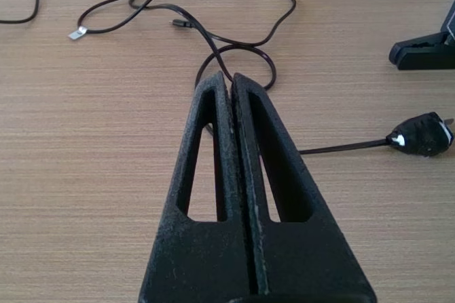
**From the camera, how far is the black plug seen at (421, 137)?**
Roughly 12.7 inches from the viewpoint.

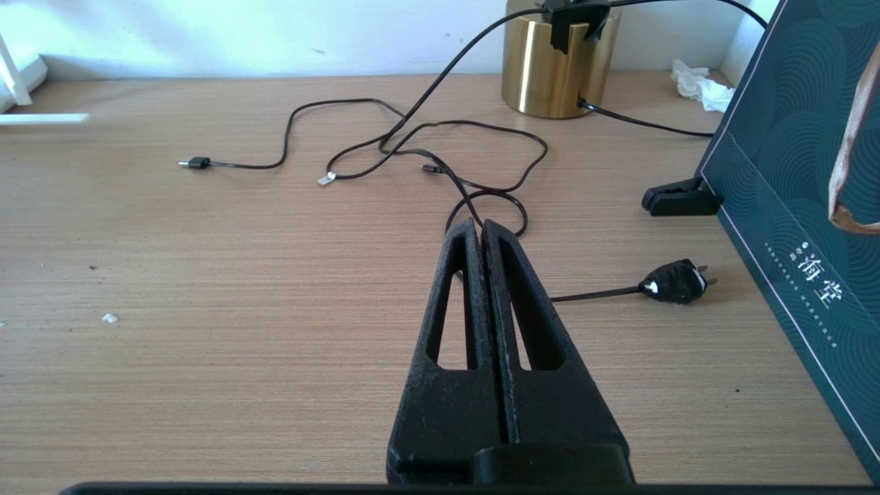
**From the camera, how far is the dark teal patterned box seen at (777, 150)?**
Roughly 12.5 inches from the viewpoint.

